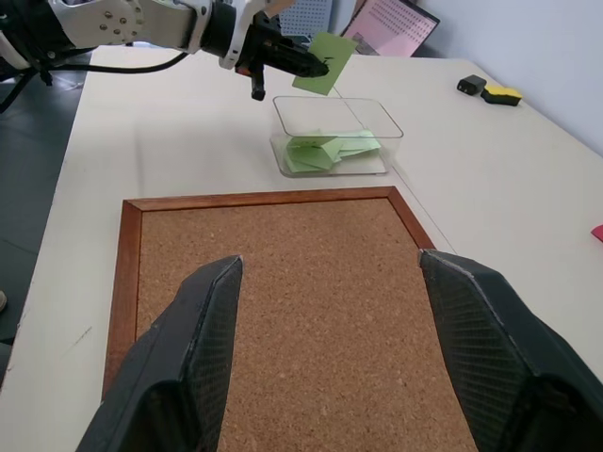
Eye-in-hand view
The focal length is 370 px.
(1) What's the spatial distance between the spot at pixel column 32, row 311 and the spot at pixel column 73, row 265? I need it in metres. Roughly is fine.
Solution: 0.05m
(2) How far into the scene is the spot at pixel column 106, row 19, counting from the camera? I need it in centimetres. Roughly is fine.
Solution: 32cm
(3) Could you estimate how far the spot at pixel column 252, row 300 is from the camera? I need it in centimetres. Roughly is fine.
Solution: 32cm
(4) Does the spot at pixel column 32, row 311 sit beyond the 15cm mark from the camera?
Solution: yes
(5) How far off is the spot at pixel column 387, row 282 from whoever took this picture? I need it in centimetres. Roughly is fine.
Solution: 36cm
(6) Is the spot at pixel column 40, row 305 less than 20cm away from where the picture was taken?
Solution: no
